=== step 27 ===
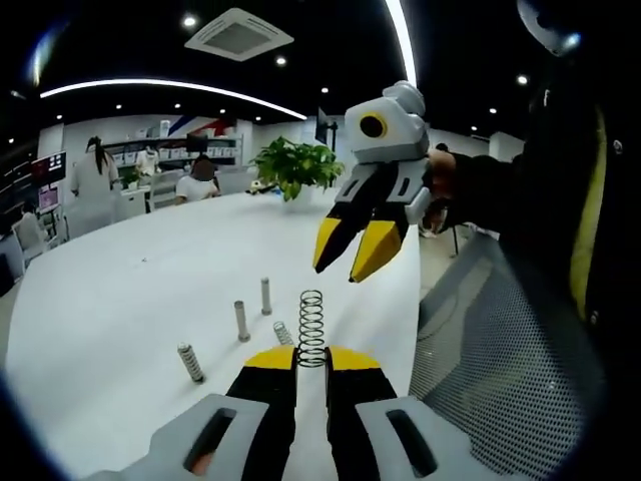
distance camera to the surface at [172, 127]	397.5 cm
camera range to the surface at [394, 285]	40.7 cm
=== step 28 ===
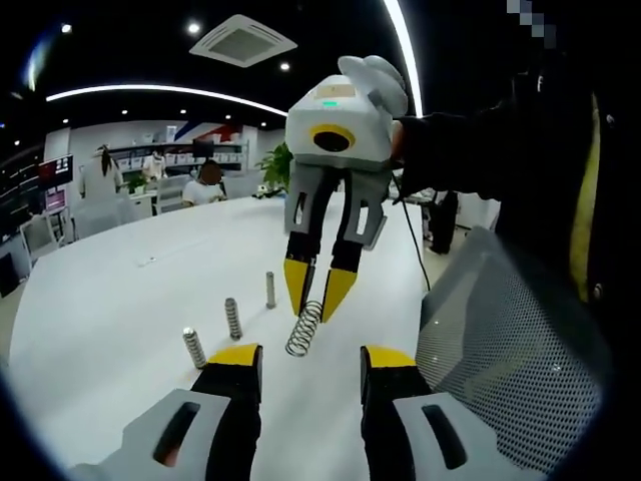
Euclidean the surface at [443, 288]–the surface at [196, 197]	212.8 cm
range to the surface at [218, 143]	516.9 cm
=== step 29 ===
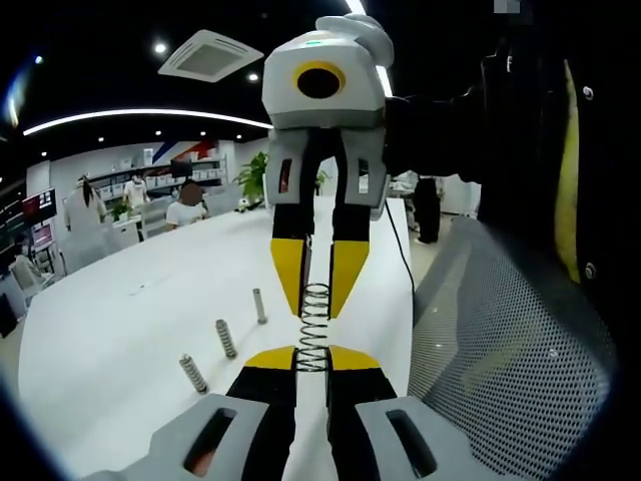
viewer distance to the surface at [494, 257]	19.0 cm
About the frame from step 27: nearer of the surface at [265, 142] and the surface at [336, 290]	the surface at [336, 290]
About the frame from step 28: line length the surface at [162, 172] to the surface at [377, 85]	492.1 cm
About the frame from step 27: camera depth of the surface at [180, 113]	398.5 cm
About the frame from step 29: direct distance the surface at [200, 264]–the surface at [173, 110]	417.3 cm
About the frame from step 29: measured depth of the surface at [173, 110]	269.1 cm
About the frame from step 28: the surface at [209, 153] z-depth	376.3 cm
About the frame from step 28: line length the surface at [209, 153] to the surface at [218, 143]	185.1 cm
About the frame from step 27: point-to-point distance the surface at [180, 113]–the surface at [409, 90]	642.4 cm
